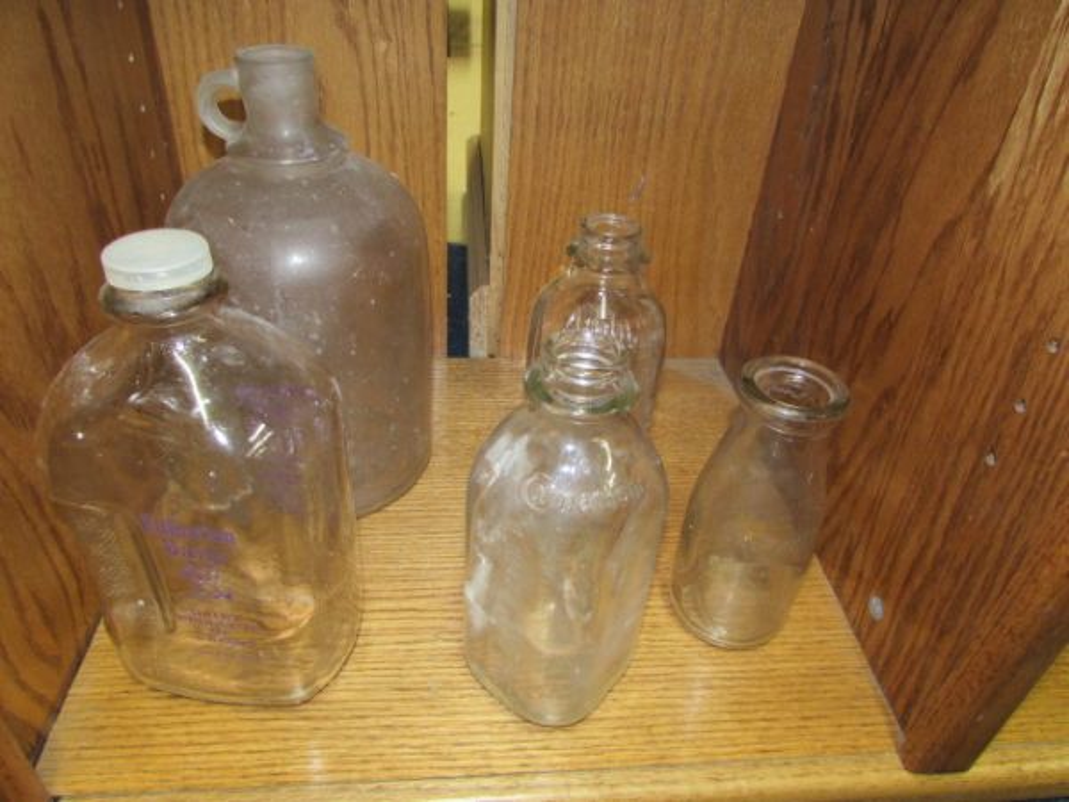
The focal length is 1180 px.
(1) Determine the physical width of the clear glass bottle at <205, 483>. A rough figure will do. Answer in a sentence.
Solution: The span of the clear glass bottle at <205, 483> from edge to edge is 14 cm.
(2) How far from the bottle cap at <157, 261> is the clear glass bottle at <205, 483>? A rough figure will do. Answer in a sentence.
Solution: Going straight from the clear glass bottle at <205, 483> to the bottle cap at <157, 261> covers 14 cm.
(3) In the real world which is larger: the glass bottle shoulder at <189, 382> or the bottle cap at <157, 261>? Answer in a sentence.
Solution: Of the glass bottle shoulder at <189, 382> and the bottle cap at <157, 261>, the object with the longer maximum extent is the glass bottle shoulder.
(4) Guess how far the bottle cap at <157, 261> is from the lens. A rough figure will do. Answer in a sentence.
Solution: Relative to the camera, the bottle cap at <157, 261> sits at a depth of 48 cm.
(5) What would the clear glass bottle at <205, 483> measure tip to tip? A rough figure will do. Answer in a sentence.
Solution: The longest side of the clear glass bottle at <205, 483> is approximately 24 cm.
